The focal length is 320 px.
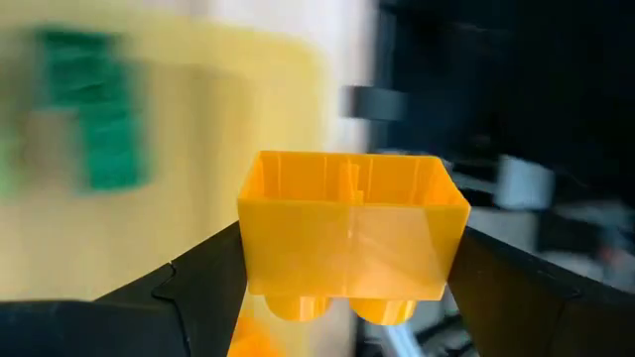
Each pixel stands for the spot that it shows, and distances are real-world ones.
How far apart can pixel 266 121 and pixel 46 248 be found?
0.462 feet

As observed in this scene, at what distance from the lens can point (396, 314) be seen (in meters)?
0.11

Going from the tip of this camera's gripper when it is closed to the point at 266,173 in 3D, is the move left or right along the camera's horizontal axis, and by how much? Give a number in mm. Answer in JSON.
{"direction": "left", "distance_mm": 29}

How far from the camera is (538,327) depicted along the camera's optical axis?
6.4 centimetres

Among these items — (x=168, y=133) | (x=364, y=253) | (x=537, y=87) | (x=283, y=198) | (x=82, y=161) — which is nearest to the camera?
(x=364, y=253)

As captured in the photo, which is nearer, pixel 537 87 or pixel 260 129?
pixel 260 129

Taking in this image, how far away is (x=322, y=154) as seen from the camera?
110 millimetres

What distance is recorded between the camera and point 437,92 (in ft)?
2.04

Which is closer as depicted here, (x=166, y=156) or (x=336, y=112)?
(x=166, y=156)

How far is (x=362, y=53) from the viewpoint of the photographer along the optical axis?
258 millimetres

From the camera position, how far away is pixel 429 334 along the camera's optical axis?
38.1cm

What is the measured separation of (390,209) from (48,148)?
0.558 feet

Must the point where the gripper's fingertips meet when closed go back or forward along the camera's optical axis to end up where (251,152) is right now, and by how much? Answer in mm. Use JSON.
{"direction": "forward", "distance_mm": 110}

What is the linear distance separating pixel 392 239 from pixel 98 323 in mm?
71

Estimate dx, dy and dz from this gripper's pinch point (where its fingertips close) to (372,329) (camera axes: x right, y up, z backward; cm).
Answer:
(3.9, -11.7, -18.4)

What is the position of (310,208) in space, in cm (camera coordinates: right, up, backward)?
(-0.3, -0.7, -8.8)

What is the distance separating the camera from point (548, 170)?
0.70 metres

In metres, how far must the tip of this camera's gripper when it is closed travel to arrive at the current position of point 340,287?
0.02

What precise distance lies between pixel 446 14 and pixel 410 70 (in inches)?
4.68

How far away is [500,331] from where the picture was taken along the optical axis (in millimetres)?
75

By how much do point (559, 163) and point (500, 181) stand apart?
0.624 feet

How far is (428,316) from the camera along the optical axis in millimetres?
385

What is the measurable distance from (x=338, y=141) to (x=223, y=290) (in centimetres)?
19.4

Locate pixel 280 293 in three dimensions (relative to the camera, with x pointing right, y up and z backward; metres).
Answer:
(-0.013, -0.036, -0.102)

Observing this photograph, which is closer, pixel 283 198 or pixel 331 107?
pixel 283 198

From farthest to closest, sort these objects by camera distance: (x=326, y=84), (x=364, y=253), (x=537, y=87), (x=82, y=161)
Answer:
(x=537, y=87) > (x=326, y=84) > (x=82, y=161) > (x=364, y=253)

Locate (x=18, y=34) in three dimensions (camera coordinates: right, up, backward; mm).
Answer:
(-136, 67, -144)
